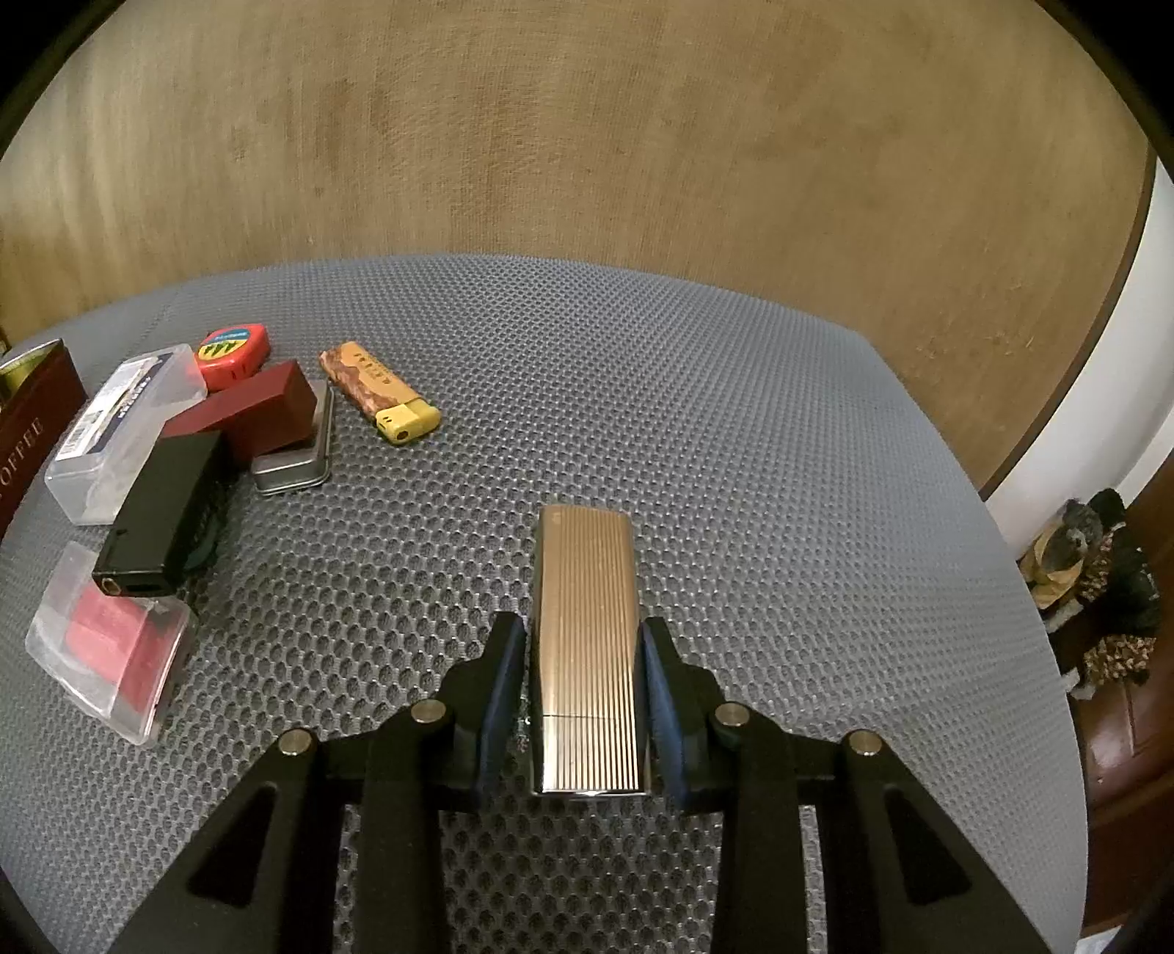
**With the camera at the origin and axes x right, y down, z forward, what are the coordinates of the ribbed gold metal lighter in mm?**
(0, 54, 101)

